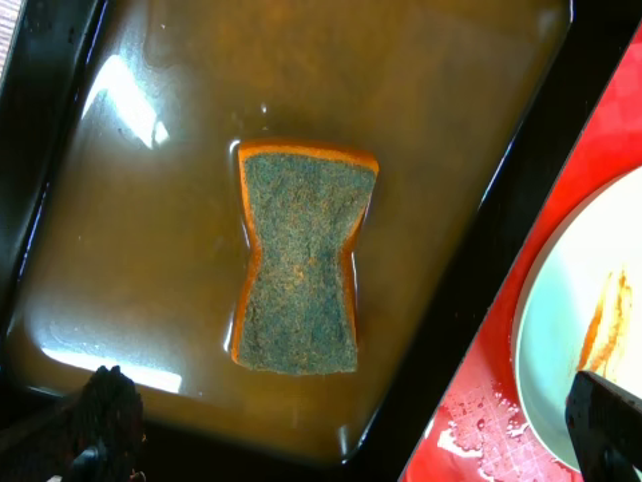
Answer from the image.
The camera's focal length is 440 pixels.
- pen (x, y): Pen not found
- the sponge z distance from camera: 170 mm
